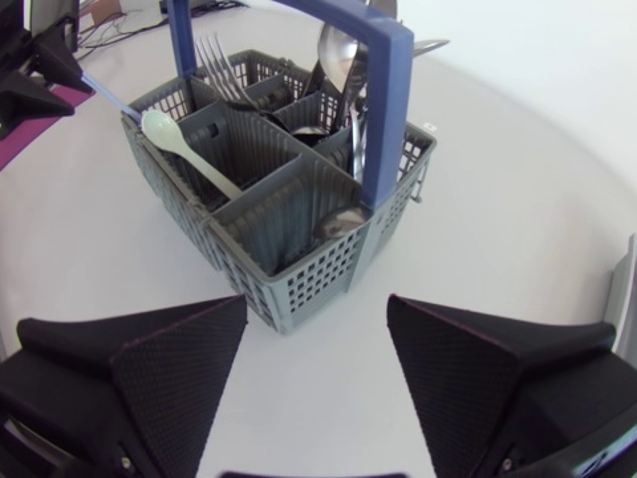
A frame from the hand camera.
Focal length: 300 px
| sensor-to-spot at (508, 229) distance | 30 centimetres |
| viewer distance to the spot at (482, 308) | 25 centimetres |
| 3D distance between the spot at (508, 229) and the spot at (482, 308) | 11 centimetres |
